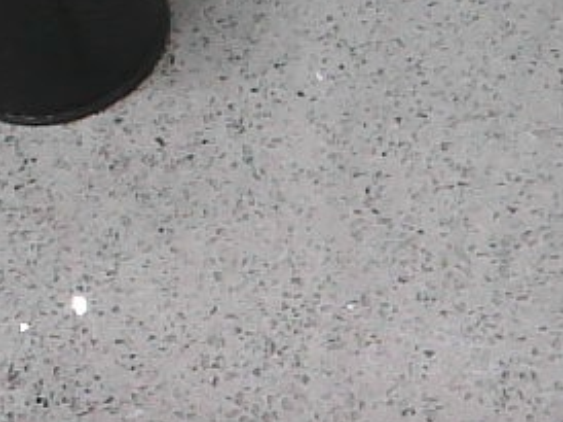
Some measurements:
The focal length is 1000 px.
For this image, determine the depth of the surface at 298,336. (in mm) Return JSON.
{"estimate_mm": 295}
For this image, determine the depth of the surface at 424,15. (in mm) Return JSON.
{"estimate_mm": 352}
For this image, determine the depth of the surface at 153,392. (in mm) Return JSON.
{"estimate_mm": 290}
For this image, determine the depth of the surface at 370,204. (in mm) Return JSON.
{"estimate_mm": 316}
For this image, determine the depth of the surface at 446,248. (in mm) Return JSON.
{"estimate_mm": 306}
